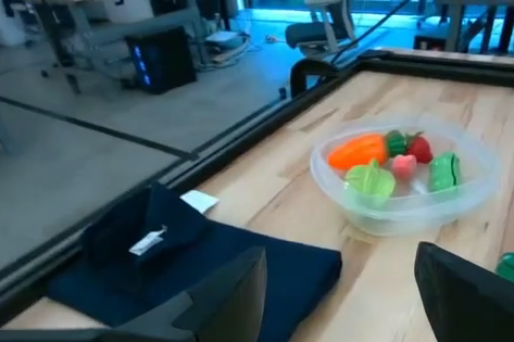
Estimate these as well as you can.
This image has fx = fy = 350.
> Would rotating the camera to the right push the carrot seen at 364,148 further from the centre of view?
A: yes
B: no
B
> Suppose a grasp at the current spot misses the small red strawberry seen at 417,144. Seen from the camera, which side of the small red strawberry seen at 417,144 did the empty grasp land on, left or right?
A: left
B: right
A
